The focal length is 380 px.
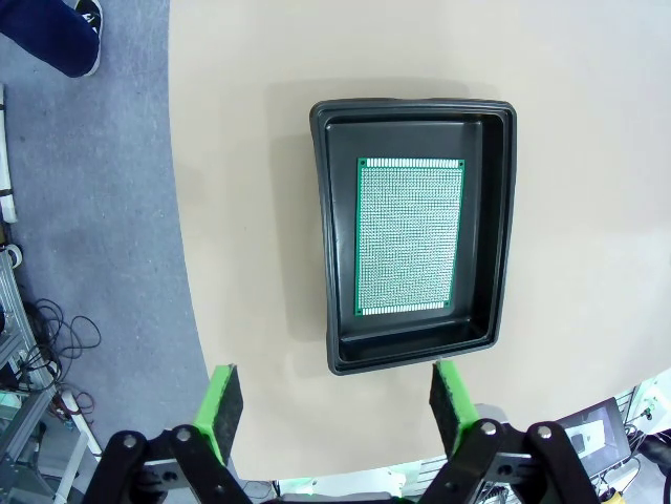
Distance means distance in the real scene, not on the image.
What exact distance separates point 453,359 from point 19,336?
1.379 meters

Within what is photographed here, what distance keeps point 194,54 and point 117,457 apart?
22.5 centimetres

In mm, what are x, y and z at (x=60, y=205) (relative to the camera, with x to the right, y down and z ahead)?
(-900, -168, 996)

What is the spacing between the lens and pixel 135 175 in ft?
3.316

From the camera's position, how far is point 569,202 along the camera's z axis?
28.8 centimetres

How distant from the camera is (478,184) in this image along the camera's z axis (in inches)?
10.47

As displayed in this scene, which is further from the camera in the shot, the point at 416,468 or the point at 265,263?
the point at 416,468

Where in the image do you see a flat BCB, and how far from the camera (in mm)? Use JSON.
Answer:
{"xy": [409, 236], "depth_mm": 273}

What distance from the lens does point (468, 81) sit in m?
0.240

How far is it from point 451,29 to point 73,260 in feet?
4.268

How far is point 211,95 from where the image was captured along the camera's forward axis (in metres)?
0.219

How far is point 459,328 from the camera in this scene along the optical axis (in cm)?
30.1

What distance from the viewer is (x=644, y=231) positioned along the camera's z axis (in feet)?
1.045

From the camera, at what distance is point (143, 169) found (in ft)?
3.305

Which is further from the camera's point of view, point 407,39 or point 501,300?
point 501,300

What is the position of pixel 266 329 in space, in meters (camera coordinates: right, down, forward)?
(-0.053, 0.056, 0.285)

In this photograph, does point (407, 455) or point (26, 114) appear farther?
point (26, 114)

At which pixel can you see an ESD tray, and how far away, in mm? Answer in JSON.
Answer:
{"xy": [503, 210], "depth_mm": 249}

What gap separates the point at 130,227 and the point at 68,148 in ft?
1.098
